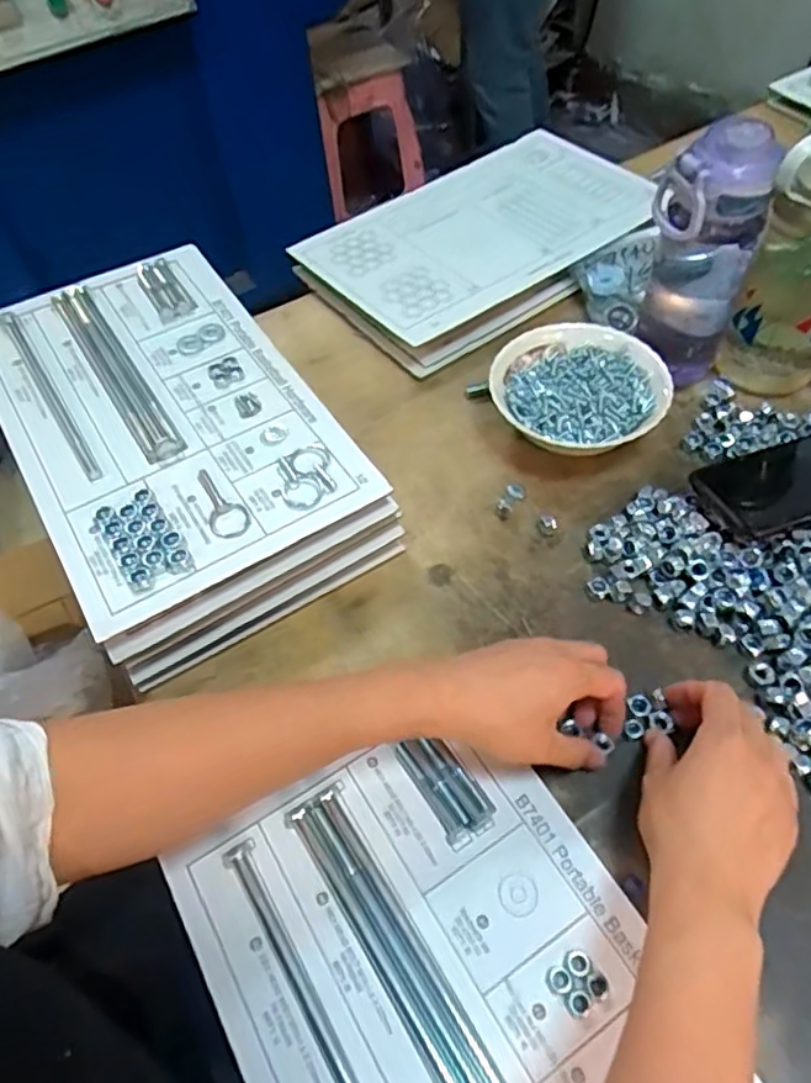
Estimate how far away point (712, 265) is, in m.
0.556
